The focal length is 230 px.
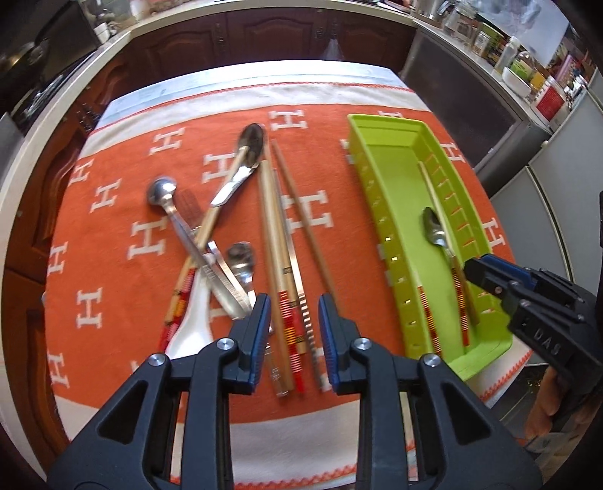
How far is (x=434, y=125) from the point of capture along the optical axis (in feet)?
1.076

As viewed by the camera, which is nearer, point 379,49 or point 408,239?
point 408,239

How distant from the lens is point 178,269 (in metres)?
0.203

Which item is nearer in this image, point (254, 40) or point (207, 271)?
point (207, 271)

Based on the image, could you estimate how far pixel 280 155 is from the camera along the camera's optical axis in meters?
0.262

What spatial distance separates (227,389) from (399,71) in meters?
1.203

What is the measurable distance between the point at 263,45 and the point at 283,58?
0.328ft

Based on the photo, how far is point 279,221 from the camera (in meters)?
0.224

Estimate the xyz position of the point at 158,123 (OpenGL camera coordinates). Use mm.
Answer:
(-216, 179, -287)

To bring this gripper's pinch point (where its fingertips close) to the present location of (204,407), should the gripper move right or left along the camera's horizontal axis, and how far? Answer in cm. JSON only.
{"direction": "left", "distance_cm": 2.5}

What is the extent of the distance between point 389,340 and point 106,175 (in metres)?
0.411

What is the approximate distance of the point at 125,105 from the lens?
12.72 inches

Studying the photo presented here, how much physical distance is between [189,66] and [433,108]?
93.5cm

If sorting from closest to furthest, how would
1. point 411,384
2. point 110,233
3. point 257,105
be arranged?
point 411,384
point 110,233
point 257,105

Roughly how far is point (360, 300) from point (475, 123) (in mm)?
722

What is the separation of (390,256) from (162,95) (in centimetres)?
46.3

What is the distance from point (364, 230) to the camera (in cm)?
23.1

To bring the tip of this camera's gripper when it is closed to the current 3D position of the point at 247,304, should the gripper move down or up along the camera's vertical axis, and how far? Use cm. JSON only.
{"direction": "down", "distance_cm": 2.5}

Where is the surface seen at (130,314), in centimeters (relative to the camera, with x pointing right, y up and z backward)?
(-16.5, -7.7, -17.9)

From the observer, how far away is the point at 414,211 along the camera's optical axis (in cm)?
24.3

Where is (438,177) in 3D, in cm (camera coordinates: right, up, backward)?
(18.1, 7.5, -24.7)

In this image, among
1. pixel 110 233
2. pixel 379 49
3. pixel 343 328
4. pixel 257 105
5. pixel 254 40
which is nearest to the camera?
pixel 343 328

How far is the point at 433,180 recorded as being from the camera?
0.841 feet

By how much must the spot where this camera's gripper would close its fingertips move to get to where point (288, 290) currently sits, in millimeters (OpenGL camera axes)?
(-6, -12, -67)

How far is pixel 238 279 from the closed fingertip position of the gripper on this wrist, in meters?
0.087

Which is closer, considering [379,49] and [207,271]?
[207,271]

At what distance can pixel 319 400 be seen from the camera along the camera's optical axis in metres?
0.162
